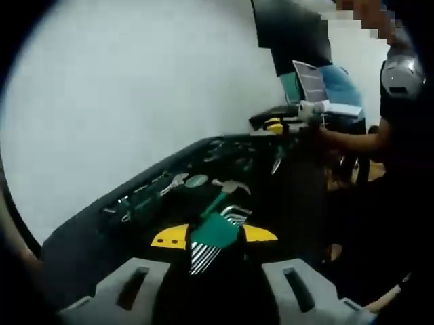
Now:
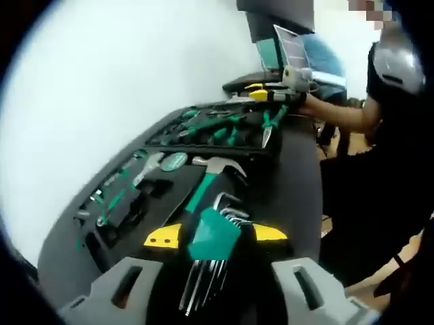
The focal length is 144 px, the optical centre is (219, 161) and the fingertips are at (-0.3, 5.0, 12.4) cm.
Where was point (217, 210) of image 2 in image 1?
[223, 215]
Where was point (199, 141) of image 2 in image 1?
[220, 166]
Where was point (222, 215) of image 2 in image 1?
[225, 218]
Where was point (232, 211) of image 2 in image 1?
[234, 215]
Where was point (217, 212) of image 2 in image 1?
[222, 216]
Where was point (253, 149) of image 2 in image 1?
[263, 175]
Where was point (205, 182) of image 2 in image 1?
[218, 198]
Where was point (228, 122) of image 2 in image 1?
[247, 152]
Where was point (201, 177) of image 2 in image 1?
[217, 194]
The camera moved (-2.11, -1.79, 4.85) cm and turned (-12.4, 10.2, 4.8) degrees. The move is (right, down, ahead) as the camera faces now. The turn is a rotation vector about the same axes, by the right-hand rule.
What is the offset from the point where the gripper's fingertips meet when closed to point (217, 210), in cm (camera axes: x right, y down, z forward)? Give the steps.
In image 1: (223, 215)
Lens distortion: too large to triangulate
Depth ~ 14.2 cm
Right of the camera ~ -0.2 cm
Down from the camera ~ 5.0 cm
From the fingertips = (right, down, depth) - fingertips = (-0.2, 5.0, 14.2) - (-0.3, 5.0, 12.4) = (0.1, 0.0, 1.8) cm
Is that point where the fingertips would close? no
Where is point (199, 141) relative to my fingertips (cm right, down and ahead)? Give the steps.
In image 1: (220, 166)
Lens distortion: small
Corrected for the turn = (220, 166) rotated by (12.4, -10.2, -4.8) degrees = (193, 135)
Parallax in x = 193 - 199 = -6 px, too small to triangulate
Depth ~ 32.1 cm
Right of the camera ~ -4.7 cm
Down from the camera ~ -4.7 cm
From the fingertips = (right, down, depth) - fingertips = (-4.7, -4.7, 32.1) - (-0.3, 5.0, 12.4) = (-4.4, -9.7, 19.7) cm
Is that point where the fingertips would close? no
